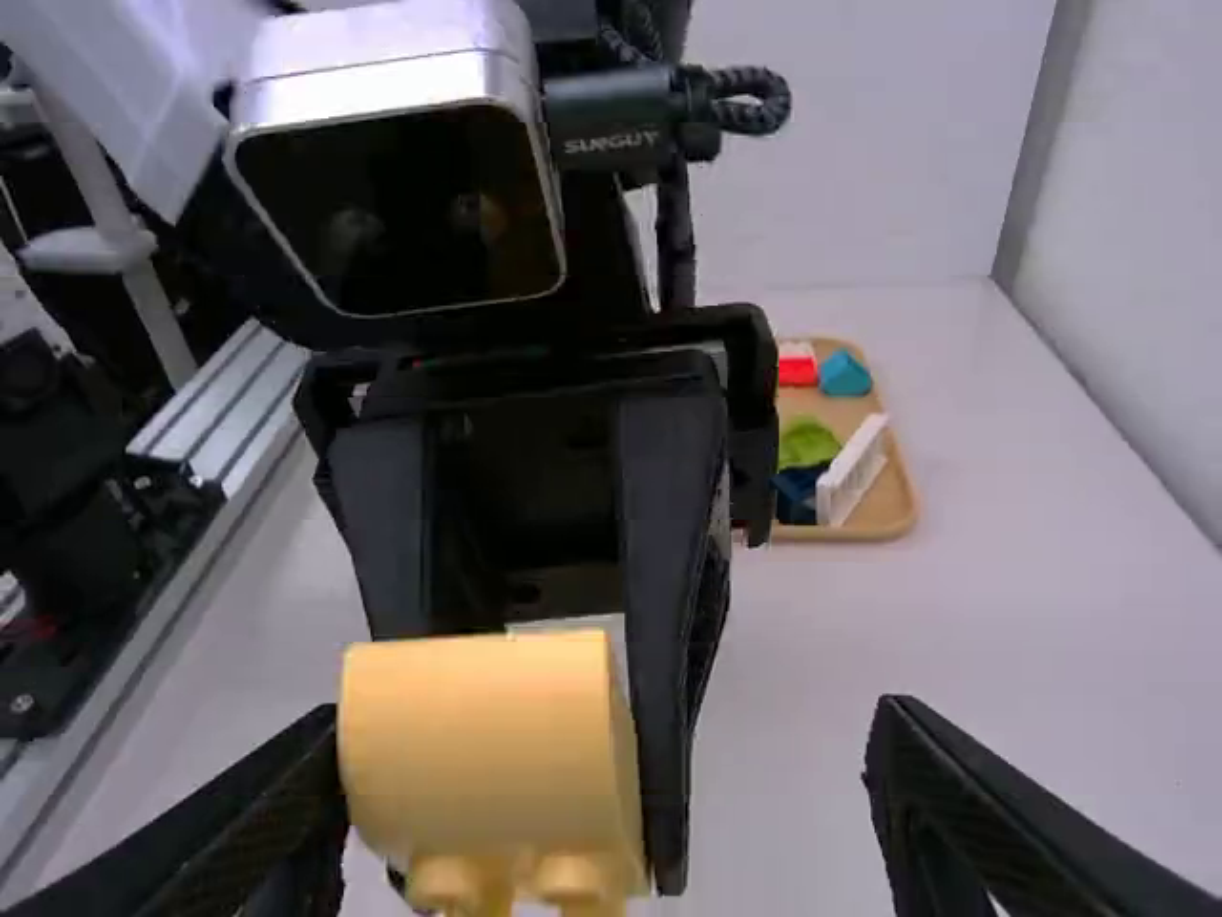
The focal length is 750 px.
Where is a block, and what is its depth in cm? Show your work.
Location: (842, 377)
Endpoints: (820, 373), (869, 373)
Apparent size = 869 - 820 = 49 px
Physical size ≈ 4.1 cm
Depth = focal length × physical size / apparent size = 750 × 4.1 / 49 = 62.8 cm
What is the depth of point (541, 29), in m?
0.114
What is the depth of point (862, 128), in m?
0.724
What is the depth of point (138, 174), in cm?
21.2
